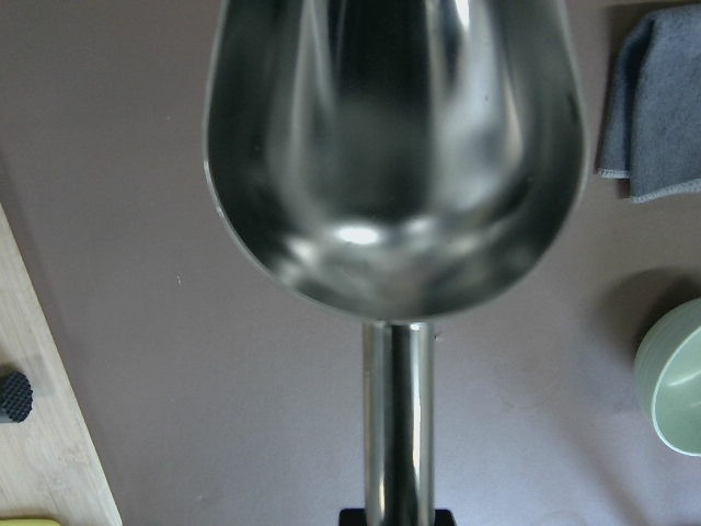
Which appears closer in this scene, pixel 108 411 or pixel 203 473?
pixel 108 411

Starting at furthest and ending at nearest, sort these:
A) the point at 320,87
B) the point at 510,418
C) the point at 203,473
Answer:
the point at 510,418 → the point at 203,473 → the point at 320,87

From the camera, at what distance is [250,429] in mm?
394

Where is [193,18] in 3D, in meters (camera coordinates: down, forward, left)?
(-0.142, 0.295, 0.092)

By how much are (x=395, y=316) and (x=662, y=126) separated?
0.32m

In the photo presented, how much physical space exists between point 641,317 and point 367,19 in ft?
1.25

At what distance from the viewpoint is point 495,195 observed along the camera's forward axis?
0.14 m

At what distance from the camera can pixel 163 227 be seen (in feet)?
1.09

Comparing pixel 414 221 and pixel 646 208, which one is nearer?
pixel 414 221

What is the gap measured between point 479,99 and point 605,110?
26.2 cm

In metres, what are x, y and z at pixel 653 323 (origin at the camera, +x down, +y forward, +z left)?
(0.051, 0.417, -0.248)

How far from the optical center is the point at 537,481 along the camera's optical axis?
1.502 ft

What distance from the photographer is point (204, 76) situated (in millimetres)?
306

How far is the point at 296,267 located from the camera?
133 mm

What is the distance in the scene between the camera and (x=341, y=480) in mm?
424

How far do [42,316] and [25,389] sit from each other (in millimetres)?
49

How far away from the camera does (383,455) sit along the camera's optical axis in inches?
4.19

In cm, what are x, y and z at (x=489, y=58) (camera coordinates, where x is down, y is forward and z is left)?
(-5.5, 13.8, -3.7)

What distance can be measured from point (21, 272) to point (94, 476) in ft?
0.53

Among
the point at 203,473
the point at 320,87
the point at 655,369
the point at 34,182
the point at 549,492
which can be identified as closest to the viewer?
the point at 320,87

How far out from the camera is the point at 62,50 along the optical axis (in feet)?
0.95

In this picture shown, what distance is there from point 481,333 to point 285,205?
29.5cm
